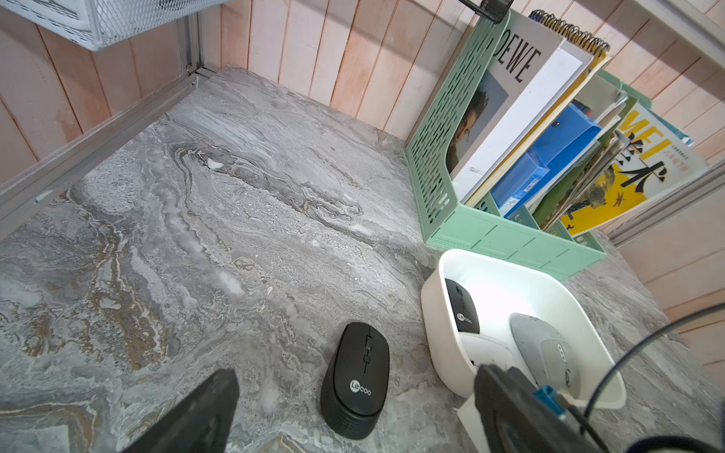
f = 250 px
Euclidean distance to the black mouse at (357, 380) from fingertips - 14.9 cm
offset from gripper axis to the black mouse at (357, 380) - right: 0.1 cm / down: 12.4 cm
